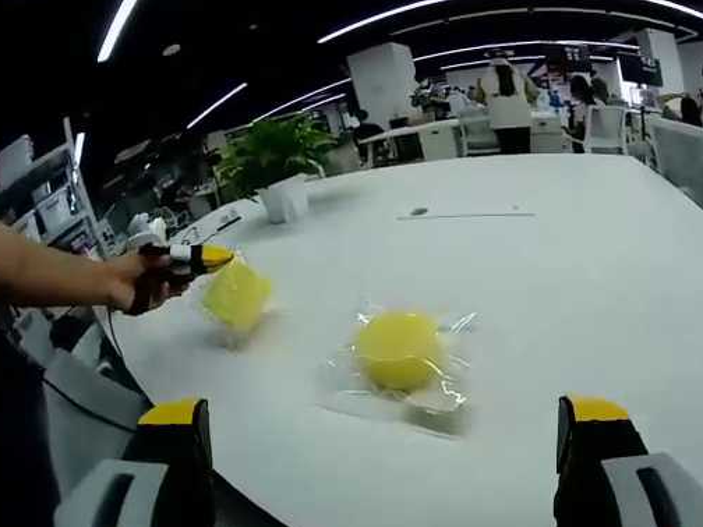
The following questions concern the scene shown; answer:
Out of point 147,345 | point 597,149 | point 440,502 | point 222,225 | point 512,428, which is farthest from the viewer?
point 597,149

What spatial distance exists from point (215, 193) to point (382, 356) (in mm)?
5880

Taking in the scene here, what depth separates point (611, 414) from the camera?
59 millimetres

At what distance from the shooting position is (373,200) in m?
0.83

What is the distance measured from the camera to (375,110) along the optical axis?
5140 millimetres

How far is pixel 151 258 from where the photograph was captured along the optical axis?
362 mm

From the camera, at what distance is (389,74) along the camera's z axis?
4.70 m

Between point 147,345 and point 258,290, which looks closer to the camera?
point 258,290

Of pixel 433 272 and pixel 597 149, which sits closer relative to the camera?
pixel 433 272

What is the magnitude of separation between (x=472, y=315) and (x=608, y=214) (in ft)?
1.27

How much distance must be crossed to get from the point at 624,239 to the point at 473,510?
0.45 metres

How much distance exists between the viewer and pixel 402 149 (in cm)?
405.3

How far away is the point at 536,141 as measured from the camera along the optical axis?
2283mm

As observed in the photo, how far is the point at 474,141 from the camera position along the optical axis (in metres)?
2.84

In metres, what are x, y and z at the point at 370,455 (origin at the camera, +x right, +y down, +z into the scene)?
(0.012, 0.157, 0.204)

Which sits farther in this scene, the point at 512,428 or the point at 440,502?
the point at 512,428

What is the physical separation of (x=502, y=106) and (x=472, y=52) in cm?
415.9

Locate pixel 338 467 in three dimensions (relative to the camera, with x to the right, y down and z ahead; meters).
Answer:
(-0.016, 0.168, 0.201)

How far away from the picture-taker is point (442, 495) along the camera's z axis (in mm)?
154

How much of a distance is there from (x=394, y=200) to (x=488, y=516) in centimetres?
73.6

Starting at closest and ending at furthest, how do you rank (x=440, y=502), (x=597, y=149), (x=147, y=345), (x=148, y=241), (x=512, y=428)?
(x=440, y=502)
(x=512, y=428)
(x=148, y=241)
(x=147, y=345)
(x=597, y=149)

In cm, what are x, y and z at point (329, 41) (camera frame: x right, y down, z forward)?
(-47.1, -366.5, 383.0)

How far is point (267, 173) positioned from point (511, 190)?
66.7 centimetres
